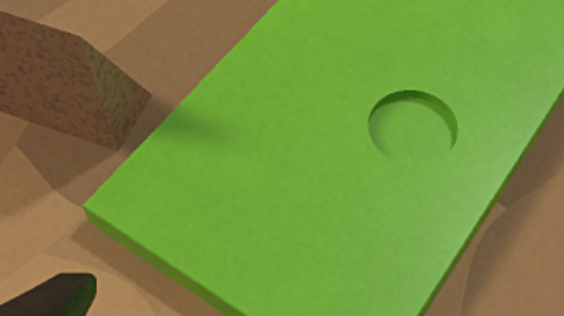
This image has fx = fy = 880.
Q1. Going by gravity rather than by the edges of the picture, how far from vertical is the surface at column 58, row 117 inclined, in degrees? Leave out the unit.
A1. 0

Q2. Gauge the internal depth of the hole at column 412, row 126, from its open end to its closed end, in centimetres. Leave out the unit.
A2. 0.5

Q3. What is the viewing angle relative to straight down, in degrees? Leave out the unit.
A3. 32

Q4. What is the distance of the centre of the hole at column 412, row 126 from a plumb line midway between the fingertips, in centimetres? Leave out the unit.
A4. 11.1

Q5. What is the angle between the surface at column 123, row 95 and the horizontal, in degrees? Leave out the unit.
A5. 90

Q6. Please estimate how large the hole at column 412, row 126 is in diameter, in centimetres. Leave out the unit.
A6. 3.2

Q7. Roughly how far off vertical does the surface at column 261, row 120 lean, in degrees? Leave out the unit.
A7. 90

